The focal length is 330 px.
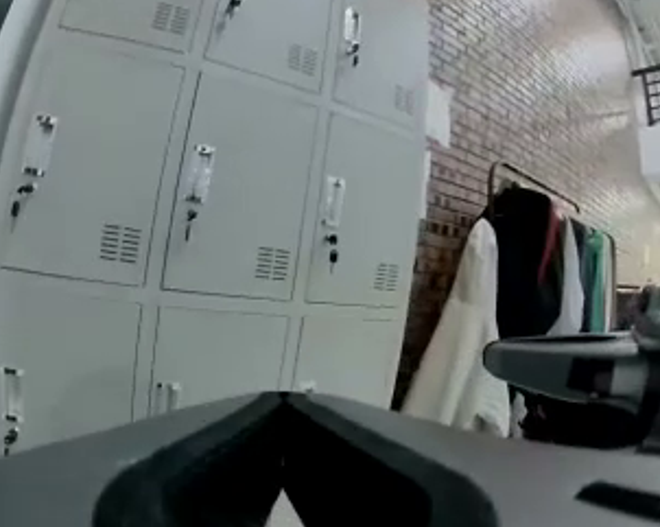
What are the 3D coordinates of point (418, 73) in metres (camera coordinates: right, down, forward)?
(0.252, -0.507, 0.811)

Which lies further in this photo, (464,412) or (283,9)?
(464,412)

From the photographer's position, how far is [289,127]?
63.2cm

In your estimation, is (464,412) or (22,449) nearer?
(22,449)

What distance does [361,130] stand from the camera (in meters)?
0.72

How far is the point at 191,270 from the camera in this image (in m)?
0.56

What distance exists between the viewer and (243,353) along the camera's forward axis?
2.036 ft

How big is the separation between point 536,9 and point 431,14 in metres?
1.58

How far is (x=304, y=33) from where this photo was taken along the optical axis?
2.074ft

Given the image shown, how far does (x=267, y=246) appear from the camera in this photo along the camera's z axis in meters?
0.63

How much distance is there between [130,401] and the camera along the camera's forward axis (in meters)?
0.51

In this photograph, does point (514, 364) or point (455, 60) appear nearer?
point (514, 364)

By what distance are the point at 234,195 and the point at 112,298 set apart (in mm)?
289

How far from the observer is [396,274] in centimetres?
80.6

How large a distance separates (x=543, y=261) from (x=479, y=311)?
0.998 ft

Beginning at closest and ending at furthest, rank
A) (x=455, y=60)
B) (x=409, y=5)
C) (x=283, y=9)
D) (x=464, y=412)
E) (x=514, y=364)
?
(x=514, y=364) → (x=283, y=9) → (x=409, y=5) → (x=464, y=412) → (x=455, y=60)

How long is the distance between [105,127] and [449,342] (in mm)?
1198

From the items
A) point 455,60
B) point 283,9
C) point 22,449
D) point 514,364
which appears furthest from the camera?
point 455,60

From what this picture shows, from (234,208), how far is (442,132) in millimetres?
1212

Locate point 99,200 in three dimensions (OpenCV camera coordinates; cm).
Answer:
(-38.3, -10.4, 46.3)

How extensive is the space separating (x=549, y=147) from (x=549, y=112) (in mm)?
283

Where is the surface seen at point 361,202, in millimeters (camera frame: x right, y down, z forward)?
(73, -137, 737)

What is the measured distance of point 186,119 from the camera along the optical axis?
526 millimetres
